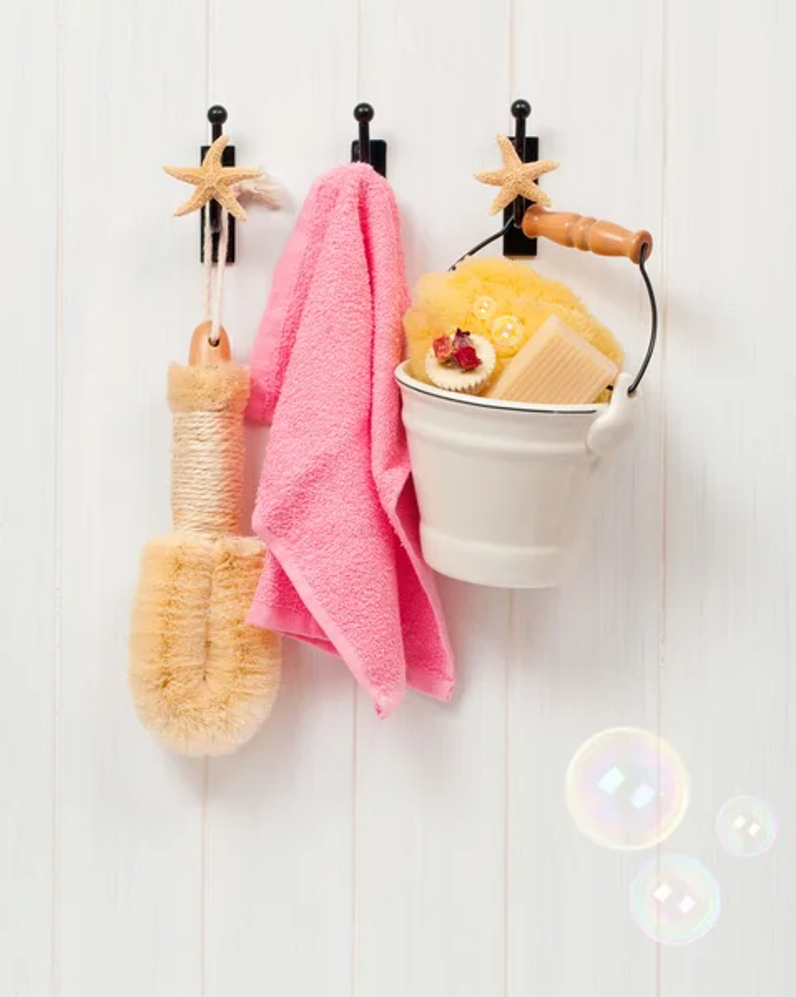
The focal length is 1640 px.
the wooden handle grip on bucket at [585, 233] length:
8.0 cm.
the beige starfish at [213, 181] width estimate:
5.6 cm.
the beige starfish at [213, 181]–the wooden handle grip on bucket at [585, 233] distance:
23.4 cm.
